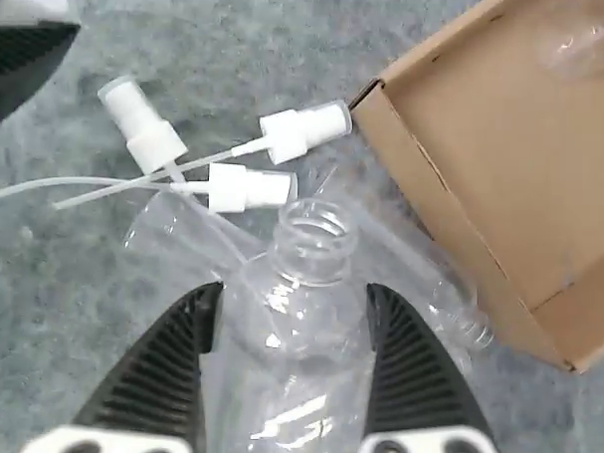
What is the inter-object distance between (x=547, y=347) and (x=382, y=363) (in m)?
0.193

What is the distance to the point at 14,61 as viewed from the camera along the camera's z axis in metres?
0.164

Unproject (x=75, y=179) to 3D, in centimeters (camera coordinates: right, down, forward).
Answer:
(-12.1, -2.5, 24.4)

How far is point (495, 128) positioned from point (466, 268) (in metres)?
0.104

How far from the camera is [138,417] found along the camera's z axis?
0.277 feet

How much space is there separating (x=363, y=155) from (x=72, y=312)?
0.189 meters

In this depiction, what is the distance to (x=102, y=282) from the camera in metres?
0.246

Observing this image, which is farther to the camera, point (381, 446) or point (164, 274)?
point (164, 274)

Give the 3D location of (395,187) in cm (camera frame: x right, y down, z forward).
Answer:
(5.9, -2.5, 28.2)

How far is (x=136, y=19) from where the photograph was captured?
0.259 meters

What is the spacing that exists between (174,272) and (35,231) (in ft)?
0.246

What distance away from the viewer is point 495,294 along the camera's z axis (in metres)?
0.262

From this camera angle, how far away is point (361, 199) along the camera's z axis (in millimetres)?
280

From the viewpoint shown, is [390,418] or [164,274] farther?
[164,274]

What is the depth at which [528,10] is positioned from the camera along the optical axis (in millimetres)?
304

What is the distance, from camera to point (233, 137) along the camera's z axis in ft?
0.889

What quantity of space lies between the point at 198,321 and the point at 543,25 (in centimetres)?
31.9

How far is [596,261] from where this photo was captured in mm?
315

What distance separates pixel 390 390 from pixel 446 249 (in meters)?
0.202

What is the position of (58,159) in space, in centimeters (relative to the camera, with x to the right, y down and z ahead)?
(-13.1, -3.6, 24.6)
